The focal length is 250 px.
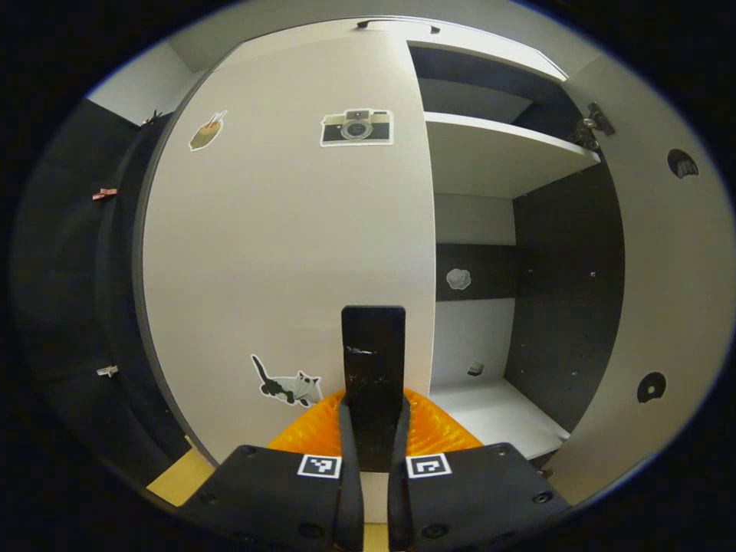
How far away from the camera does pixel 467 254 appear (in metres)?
0.44

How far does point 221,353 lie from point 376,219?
0.16 metres

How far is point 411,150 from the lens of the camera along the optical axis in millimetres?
148

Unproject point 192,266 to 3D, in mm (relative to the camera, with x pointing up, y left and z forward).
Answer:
(9, 134, 154)

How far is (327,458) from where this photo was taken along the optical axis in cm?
6.3

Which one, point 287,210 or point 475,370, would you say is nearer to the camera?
point 287,210

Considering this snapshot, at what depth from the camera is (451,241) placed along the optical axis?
0.44 meters

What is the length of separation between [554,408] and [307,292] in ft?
1.43

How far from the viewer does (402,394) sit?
0.11 meters

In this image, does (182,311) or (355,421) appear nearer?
(355,421)

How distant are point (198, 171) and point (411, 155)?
167 millimetres

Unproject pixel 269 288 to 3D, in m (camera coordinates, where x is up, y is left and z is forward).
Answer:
(-0.009, 0.065, 0.155)

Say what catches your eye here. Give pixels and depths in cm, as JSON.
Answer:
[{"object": "dark side panel", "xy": [558, 291], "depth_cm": 30.5}]

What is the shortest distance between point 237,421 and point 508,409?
0.44 metres

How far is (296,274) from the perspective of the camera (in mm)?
154

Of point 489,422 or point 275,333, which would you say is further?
point 489,422

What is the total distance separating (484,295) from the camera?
0.45 m

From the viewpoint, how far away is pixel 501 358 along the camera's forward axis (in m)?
0.46
